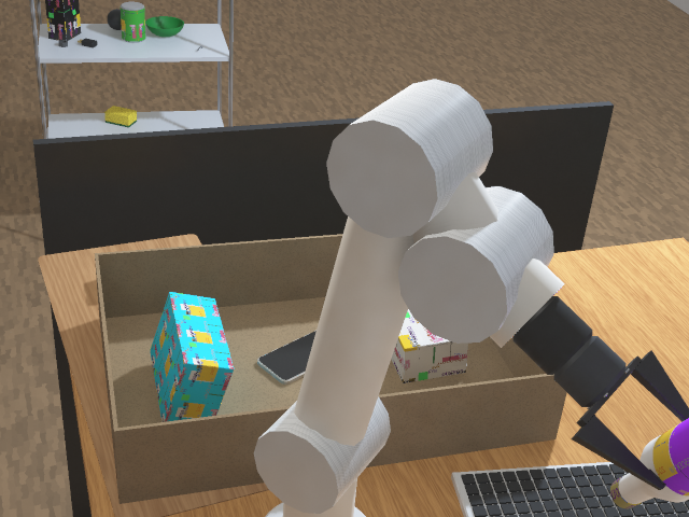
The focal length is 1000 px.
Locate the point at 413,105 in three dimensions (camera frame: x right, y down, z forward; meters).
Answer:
(0.059, -0.131, 0.851)

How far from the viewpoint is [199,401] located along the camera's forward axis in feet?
4.405

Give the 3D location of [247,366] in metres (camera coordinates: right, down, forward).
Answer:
(-0.145, 0.161, 1.497)

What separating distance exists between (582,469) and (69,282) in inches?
34.19

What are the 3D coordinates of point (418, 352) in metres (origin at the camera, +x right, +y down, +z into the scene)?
(0.108, 0.138, 1.460)

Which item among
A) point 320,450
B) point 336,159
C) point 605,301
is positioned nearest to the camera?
point 336,159

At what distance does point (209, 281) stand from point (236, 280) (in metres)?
0.043

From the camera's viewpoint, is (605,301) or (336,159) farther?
(605,301)

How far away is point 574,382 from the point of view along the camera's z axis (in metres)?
0.878

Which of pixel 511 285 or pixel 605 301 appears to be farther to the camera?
pixel 605 301

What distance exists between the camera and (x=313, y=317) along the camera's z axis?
161.5 cm

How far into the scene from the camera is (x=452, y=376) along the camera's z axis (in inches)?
59.39

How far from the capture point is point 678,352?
160.6 cm

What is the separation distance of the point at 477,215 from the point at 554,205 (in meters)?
1.402

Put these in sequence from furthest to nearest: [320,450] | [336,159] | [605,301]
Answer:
[605,301], [320,450], [336,159]

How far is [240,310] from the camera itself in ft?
5.304

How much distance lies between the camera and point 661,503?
129.2 centimetres

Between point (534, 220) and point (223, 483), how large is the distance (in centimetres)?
58.9

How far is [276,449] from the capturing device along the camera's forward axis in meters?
1.066

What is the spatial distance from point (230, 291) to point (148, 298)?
130mm

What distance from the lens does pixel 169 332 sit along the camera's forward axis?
1398 millimetres

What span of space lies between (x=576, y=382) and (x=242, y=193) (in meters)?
1.182
